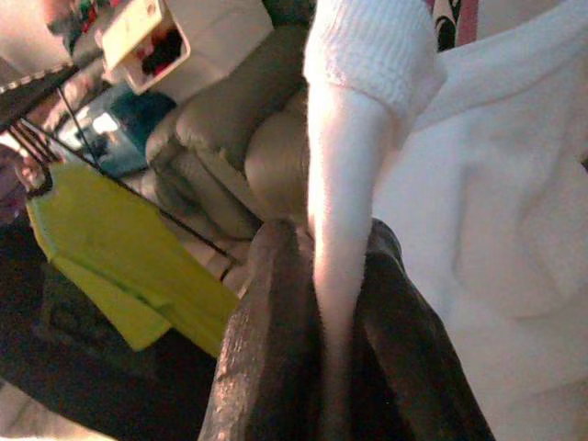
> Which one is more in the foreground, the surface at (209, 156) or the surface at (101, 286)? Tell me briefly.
The surface at (101, 286).
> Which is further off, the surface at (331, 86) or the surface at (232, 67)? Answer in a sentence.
I'd go with the surface at (232, 67).
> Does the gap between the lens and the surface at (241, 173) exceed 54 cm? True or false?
True.
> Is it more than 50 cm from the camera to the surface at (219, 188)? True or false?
True.
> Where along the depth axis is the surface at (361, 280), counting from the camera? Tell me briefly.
6.3 cm.
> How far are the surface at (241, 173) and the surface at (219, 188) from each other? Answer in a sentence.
They're about 16.6 cm apart.
